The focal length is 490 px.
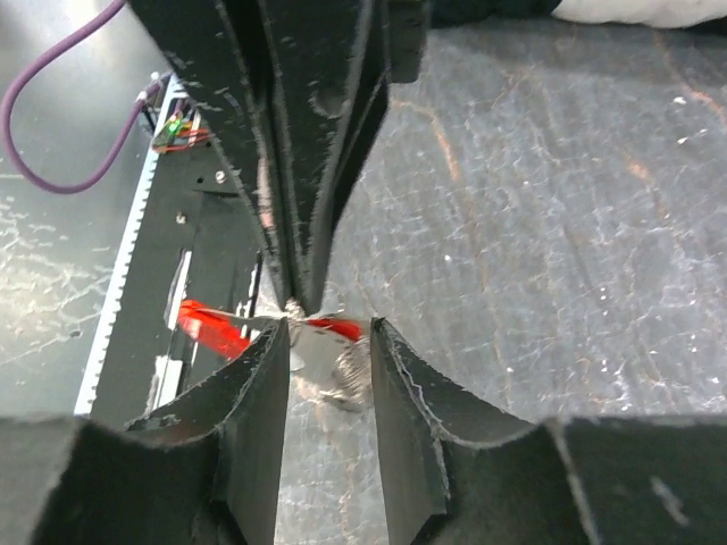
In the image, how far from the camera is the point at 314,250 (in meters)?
0.145

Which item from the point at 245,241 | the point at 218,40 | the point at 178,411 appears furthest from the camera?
the point at 245,241

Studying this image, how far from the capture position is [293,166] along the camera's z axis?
4.83 inches

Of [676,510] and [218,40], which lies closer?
[676,510]

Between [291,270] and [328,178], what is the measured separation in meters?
0.035

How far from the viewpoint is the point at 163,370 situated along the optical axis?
0.390 m

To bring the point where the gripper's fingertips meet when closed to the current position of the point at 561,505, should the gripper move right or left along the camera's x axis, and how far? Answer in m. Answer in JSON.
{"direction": "right", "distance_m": 0.025}

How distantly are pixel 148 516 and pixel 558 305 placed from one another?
0.412 m

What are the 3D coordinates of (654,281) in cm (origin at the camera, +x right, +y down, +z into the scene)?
(24.4, 0.7, 42.5)

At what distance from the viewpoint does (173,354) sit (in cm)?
39.5

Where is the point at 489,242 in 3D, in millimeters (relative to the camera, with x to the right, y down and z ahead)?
(109, -26, 437)

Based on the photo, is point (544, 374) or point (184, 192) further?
point (184, 192)

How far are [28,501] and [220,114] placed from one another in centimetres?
10.0

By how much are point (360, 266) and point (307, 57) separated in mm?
330

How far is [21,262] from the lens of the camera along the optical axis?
422mm

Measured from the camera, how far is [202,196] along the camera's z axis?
1.462ft

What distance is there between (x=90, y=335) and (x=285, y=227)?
339 mm

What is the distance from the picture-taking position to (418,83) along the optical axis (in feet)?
1.639

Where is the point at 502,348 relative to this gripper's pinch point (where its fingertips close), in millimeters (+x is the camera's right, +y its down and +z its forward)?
(122, 44, 254)

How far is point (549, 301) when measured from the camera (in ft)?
1.371

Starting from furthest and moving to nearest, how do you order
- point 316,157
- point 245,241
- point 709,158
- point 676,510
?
point 709,158 > point 245,241 > point 316,157 > point 676,510

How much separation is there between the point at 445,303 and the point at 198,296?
21.0 cm

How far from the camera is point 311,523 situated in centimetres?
35.4

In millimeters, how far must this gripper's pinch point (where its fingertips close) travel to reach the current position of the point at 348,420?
251

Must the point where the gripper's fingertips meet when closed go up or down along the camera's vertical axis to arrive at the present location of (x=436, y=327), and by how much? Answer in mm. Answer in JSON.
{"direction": "down", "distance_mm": 28}

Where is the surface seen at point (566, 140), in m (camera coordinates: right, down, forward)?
(0.191, -0.125, 0.475)

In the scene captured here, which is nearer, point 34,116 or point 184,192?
point 184,192
